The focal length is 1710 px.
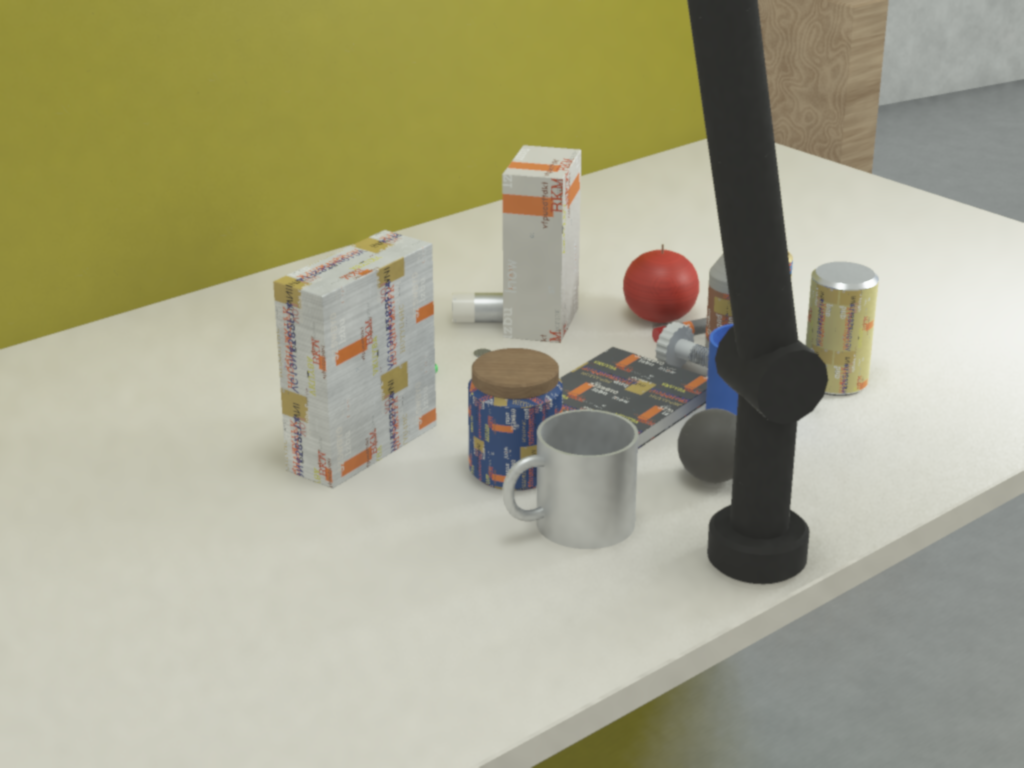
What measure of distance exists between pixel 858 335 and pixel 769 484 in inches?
13.92

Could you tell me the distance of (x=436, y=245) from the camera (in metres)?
2.082

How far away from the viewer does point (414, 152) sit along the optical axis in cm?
210.0

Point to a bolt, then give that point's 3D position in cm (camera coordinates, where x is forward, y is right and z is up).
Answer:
(680, 347), at (175.4, 17.2, 3.7)

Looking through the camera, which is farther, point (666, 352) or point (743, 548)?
point (666, 352)

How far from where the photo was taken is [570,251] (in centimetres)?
183.0

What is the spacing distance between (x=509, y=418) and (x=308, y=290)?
0.209m

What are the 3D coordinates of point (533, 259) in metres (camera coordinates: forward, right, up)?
(1.795, 0.023, 0.130)

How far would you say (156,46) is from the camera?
5.961 ft

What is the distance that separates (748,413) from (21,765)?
23.97 inches

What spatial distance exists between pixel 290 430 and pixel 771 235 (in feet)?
1.660

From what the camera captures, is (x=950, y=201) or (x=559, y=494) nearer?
(x=559, y=494)

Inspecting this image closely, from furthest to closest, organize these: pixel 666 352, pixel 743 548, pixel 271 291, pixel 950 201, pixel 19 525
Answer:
pixel 950 201 > pixel 271 291 > pixel 666 352 > pixel 19 525 > pixel 743 548

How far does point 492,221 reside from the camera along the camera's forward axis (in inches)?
84.81

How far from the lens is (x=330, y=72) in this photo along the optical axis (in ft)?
6.483

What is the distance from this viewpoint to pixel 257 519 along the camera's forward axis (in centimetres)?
150.6

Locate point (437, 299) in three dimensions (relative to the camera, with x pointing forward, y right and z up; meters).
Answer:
(1.936, -0.084, 0.095)

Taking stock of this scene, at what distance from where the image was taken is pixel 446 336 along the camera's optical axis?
1.847m
